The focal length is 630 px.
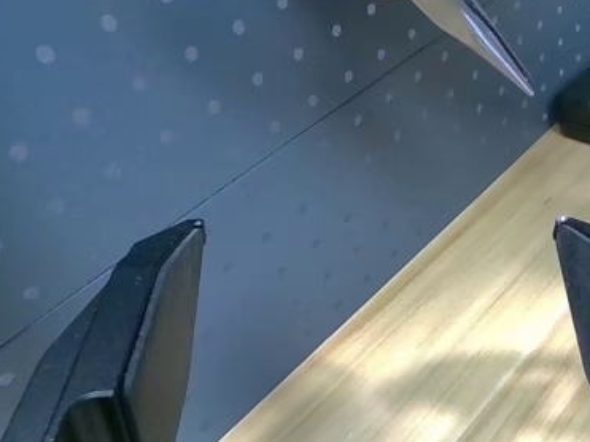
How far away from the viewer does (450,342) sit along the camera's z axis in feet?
1.177

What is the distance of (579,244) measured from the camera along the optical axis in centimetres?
11.2

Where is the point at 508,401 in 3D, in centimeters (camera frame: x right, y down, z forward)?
(11.3, 9.6, 32.1)

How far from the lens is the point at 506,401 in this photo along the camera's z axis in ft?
1.055

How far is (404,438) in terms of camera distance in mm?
318

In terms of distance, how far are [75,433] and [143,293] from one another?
0.024 metres

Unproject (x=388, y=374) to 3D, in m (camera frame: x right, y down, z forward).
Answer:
(0.053, 0.087, 0.350)

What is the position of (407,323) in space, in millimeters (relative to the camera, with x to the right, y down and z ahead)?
(69, 62, 375)

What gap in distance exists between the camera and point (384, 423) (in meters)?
0.326

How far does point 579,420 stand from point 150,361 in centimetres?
28.0

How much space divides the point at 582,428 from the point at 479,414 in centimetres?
5.2

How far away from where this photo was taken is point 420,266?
1.334 ft

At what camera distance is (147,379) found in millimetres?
90

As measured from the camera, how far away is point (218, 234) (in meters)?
0.289

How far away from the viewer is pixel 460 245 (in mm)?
415
